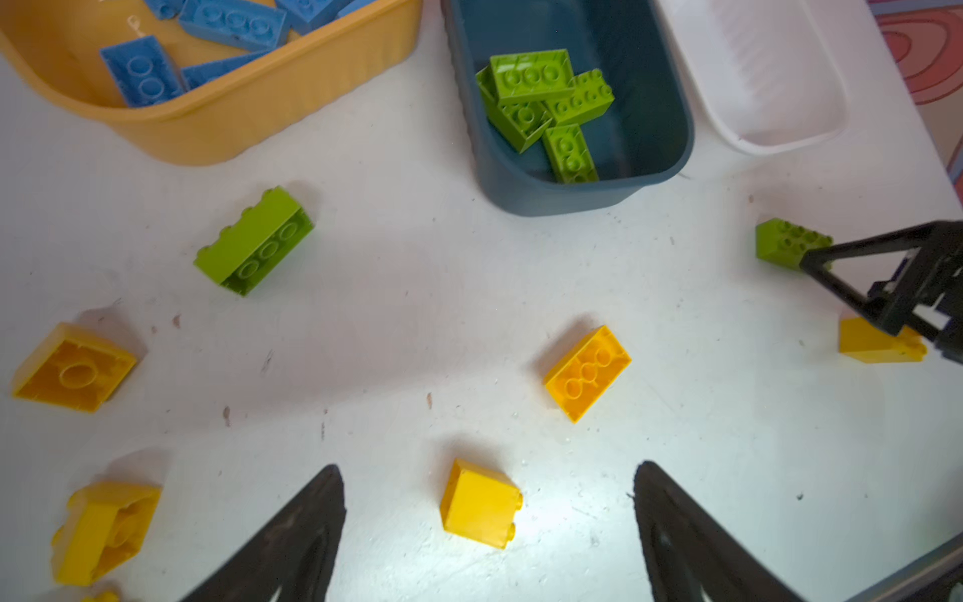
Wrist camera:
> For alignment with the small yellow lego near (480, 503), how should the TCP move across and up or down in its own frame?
Left 1 mm / down 102 mm.
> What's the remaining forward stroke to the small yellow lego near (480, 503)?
64 mm.
